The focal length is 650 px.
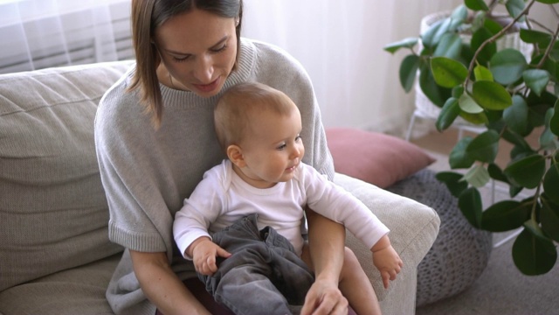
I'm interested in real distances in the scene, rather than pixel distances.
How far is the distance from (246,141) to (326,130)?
105cm

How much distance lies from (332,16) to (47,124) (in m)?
1.48

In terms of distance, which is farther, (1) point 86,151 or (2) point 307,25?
(2) point 307,25

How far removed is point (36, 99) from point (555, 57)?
1396mm

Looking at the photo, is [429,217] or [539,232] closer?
[429,217]

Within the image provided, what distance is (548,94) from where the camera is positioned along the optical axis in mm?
1908

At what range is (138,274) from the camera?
1.31m

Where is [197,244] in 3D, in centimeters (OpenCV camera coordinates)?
(-15, 16, 123)

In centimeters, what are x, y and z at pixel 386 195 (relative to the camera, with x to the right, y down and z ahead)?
(26, 9, 157)

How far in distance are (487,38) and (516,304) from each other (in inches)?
33.1

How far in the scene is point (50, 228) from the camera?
1.46 metres

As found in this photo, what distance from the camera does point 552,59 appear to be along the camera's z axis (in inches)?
71.7

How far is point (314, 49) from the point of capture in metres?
2.64

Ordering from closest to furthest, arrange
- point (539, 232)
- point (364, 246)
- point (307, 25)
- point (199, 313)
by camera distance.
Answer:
point (199, 313) → point (364, 246) → point (539, 232) → point (307, 25)

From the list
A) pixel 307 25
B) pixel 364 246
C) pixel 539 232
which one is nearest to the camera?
pixel 364 246

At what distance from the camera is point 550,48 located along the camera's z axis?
1.79 meters

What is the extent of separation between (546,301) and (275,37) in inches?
51.3

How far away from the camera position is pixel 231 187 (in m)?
1.32

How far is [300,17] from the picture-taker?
2.53 meters

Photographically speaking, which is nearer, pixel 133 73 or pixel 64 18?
pixel 133 73

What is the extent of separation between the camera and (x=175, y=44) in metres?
1.17

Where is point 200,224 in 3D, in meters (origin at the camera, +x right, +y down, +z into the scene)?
(-0.16, 0.13, 1.29)

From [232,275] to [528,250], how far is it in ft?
3.48
